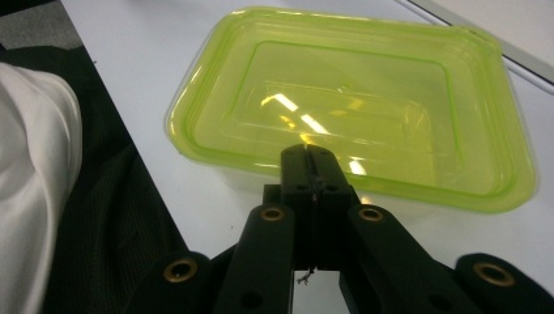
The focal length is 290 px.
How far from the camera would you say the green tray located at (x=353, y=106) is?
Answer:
Roughly 17.5 cm.
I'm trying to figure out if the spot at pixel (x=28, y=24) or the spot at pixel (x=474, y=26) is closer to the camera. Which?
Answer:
The spot at pixel (x=474, y=26).
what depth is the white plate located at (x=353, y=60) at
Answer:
I don't see any white plate in this image.
